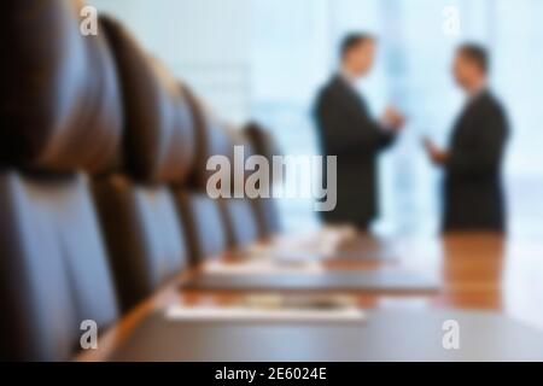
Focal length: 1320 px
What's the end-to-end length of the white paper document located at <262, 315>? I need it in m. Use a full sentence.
The length of the white paper document located at <262, 315> is about 0.33 m.
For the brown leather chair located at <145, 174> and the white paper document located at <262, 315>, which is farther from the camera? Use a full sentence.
Comparing the brown leather chair located at <145, 174> with the white paper document located at <262, 315>, the object at greater depth is the brown leather chair.
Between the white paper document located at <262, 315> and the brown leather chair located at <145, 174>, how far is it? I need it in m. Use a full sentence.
The distance of the brown leather chair located at <145, 174> from the white paper document located at <262, 315> is about 0.90 m.
